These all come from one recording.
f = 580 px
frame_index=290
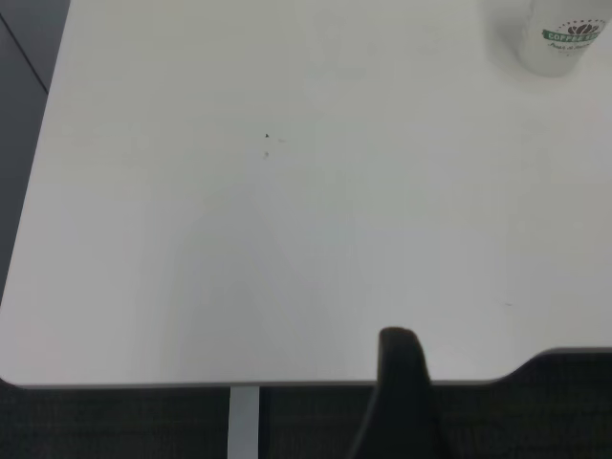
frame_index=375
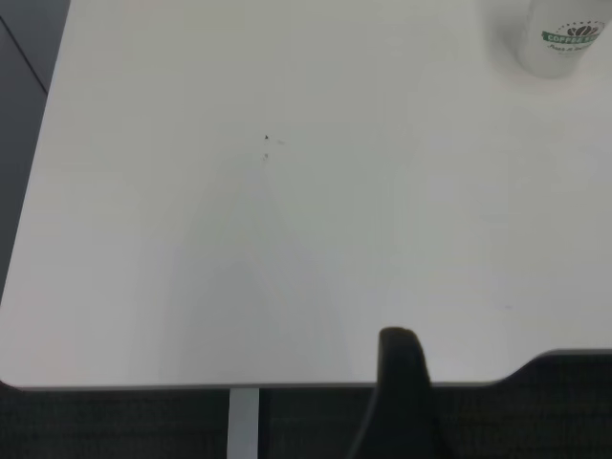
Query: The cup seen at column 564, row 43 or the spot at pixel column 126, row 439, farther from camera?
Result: The spot at pixel column 126, row 439
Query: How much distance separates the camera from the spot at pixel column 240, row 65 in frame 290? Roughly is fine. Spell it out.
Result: Five hundred ninety-seven millimetres
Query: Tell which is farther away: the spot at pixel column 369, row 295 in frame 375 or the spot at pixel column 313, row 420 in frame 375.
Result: The spot at pixel column 313, row 420 in frame 375
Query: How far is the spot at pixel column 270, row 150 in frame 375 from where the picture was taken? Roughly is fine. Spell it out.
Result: Five hundred fifty-four millimetres
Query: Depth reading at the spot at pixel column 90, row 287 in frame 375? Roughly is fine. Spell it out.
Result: Four hundred ninety-six millimetres
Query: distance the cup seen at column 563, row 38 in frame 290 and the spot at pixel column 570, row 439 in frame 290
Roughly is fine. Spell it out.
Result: Nine hundred fifty millimetres
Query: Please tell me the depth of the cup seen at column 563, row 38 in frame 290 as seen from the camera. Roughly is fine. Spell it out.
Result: Five hundred forty-eight millimetres
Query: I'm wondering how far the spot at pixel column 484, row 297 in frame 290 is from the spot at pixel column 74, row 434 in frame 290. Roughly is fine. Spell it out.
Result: One thousand forty-nine millimetres
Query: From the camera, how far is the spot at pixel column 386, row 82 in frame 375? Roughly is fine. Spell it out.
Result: Five hundred eighty-eight millimetres
